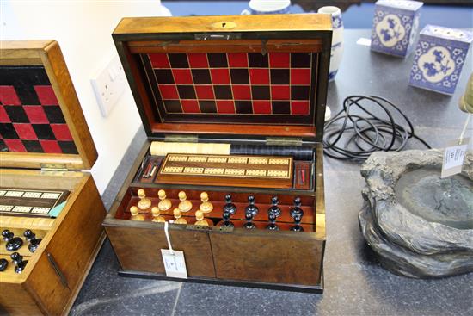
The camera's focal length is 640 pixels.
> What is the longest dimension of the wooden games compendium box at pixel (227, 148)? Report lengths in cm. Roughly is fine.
40 cm.
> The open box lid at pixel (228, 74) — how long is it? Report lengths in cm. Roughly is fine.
30 cm.
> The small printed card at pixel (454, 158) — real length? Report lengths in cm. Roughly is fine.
6 cm.
